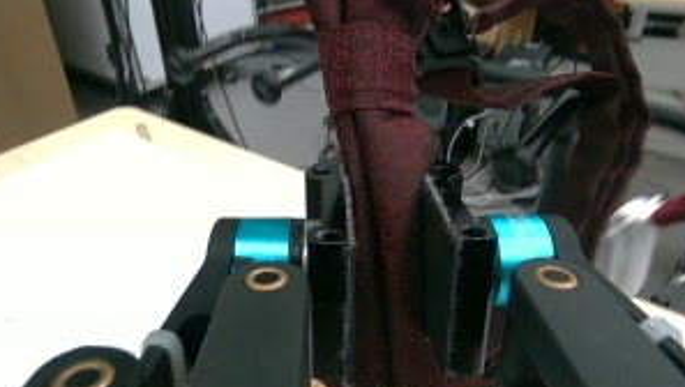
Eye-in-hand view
I wonder if pixel (266, 243) is further away from the camera than pixel (1, 222). Reply YES or NO.
NO
Need depth of pixel (314, 104) from the camera. [inches] Digits only.
84.0
Estimate the camera's range to pixel (144, 162). [inches] Digits only.
19.6
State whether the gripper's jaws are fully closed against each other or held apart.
Held apart
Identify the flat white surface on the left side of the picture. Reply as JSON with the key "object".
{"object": "table top"}
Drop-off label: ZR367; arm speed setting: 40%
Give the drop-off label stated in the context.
ZR367
Tell me the distance from the camera to the cloth @ (374, 123). [inches] Digits only.
3.7
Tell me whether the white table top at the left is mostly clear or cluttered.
Mostly clear
